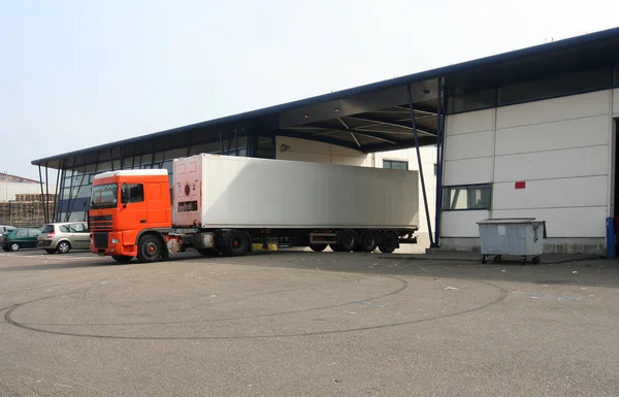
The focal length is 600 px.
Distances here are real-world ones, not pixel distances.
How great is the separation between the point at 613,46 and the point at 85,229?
25.1 meters

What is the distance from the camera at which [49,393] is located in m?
4.97

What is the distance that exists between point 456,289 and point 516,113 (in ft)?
40.4

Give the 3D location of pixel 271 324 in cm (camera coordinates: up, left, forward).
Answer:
(-167, 50, 796)

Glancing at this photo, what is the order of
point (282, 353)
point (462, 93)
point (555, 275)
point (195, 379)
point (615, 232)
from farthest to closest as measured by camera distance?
point (462, 93), point (615, 232), point (555, 275), point (282, 353), point (195, 379)

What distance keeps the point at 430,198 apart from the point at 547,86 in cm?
2140

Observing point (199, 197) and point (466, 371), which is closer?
point (466, 371)

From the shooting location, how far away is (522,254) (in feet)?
52.9

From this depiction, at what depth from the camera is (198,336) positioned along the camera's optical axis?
7270mm

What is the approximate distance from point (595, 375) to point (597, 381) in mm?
158

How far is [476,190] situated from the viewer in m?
22.3

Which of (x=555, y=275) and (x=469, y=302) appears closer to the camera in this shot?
(x=469, y=302)

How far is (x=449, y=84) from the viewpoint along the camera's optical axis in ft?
74.8

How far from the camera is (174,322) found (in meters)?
8.35

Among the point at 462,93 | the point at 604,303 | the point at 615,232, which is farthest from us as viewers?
the point at 462,93

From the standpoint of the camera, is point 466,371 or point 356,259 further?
point 356,259

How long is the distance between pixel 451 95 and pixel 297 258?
8849 millimetres

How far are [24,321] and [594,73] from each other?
18.1 meters

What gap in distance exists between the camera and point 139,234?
20422 mm

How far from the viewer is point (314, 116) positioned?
28.9m

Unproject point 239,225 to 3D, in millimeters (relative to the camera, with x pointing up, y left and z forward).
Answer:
(-1030, 2673, 22984)

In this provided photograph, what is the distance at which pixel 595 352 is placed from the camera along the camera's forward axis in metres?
5.96

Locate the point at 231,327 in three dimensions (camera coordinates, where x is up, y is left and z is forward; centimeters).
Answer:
(-168, 102, 782)
